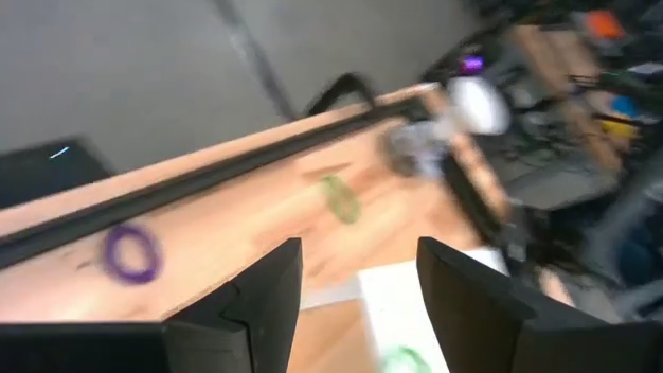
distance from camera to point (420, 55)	2.615m
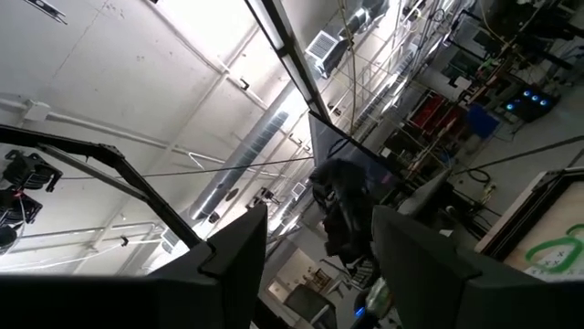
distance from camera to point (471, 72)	5.017m
